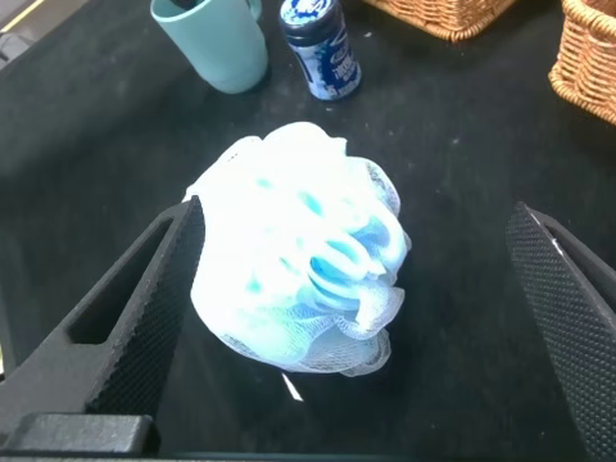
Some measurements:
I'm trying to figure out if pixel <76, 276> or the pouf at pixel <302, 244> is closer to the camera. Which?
the pouf at pixel <302, 244>
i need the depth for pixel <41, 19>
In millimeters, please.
about 2257 millimeters
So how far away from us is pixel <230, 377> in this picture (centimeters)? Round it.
about 29 centimeters
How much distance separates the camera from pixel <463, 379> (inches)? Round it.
about 9 inches
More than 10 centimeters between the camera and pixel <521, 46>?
yes
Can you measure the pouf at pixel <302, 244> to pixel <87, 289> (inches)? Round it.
about 10 inches
